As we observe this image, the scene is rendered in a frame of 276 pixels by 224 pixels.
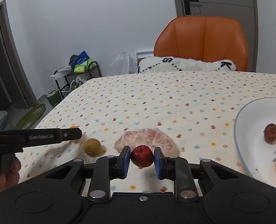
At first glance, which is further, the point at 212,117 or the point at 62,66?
the point at 62,66

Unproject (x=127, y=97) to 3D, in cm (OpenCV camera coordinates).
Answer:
(-2.5, -3.2, 35.8)

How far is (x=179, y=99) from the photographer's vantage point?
311mm

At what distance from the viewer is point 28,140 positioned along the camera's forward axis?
0.13 m

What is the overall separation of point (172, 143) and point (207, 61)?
63.5 centimetres

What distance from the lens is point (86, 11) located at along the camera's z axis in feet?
4.84

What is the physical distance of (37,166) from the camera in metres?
0.22

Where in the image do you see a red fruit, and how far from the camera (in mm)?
(142, 156), 128 mm

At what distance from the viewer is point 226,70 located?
1.751 feet

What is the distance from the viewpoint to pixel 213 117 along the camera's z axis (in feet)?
0.80

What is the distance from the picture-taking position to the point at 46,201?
0.149 feet

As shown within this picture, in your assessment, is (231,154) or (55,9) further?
(55,9)

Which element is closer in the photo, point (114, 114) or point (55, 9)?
point (114, 114)

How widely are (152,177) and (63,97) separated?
2.20 m

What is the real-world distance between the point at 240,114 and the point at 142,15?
1.59m

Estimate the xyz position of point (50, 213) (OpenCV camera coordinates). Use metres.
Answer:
(-0.032, 0.036, 0.040)

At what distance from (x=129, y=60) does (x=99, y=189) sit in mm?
1571

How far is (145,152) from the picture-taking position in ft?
0.43
